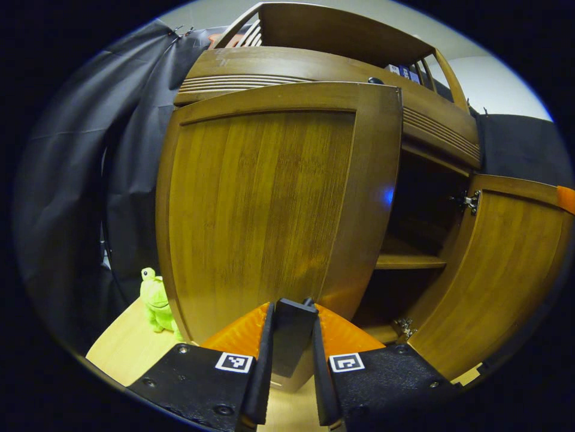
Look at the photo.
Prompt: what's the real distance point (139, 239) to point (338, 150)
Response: about 67.4 centimetres

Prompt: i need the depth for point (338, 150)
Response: about 11.9 centimetres

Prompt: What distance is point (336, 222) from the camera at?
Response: about 12.8 centimetres

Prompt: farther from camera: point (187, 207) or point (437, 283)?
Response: point (437, 283)

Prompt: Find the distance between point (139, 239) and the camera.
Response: about 50.6 centimetres

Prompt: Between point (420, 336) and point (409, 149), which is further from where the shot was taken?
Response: point (420, 336)

